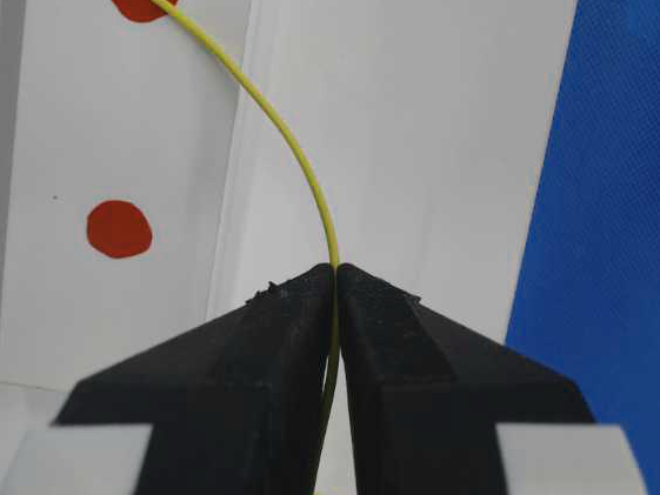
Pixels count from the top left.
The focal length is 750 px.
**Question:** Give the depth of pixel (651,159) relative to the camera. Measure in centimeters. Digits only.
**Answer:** 22.4

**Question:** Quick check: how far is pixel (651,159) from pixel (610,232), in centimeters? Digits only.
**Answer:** 2.5

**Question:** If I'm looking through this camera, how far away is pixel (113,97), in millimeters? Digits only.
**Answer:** 190

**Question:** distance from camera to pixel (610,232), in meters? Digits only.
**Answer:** 0.229

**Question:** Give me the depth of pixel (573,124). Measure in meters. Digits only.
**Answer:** 0.222

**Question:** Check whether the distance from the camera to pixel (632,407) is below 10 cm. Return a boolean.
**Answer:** False

